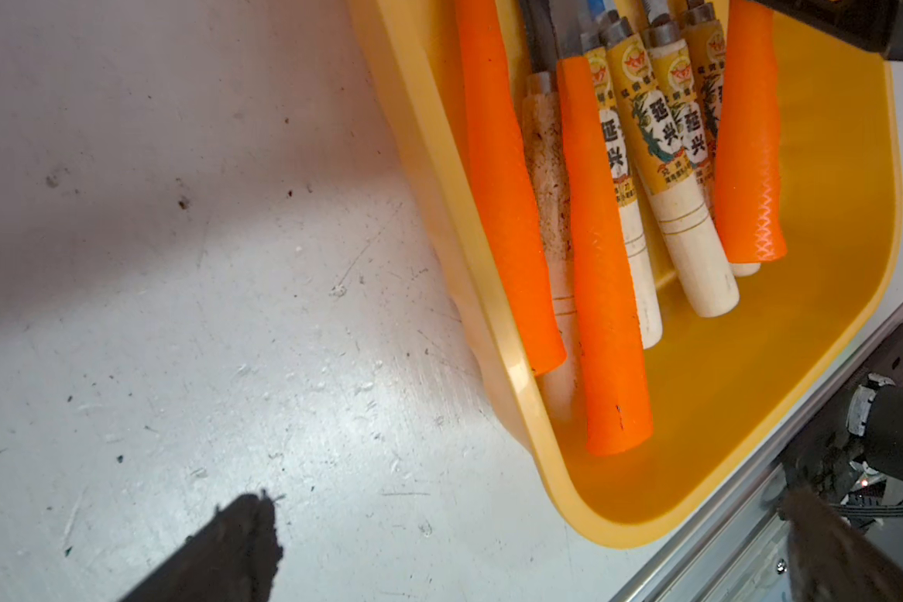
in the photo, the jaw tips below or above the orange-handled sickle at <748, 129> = below
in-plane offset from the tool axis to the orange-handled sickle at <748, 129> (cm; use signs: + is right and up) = [10.6, 2.0]
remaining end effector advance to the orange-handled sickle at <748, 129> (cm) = 16.9
